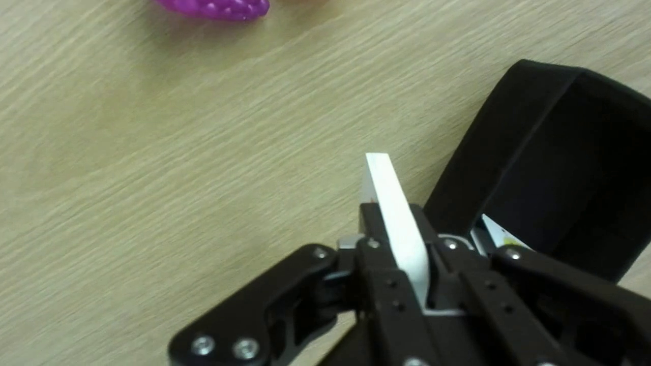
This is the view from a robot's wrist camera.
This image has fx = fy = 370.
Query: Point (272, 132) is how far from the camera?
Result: About 281 mm.
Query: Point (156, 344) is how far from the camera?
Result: About 340 mm.
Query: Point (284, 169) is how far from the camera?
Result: About 293 mm.
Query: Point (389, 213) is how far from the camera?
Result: About 149 mm.
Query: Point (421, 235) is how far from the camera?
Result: About 138 mm.
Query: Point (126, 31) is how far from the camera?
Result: About 246 mm.
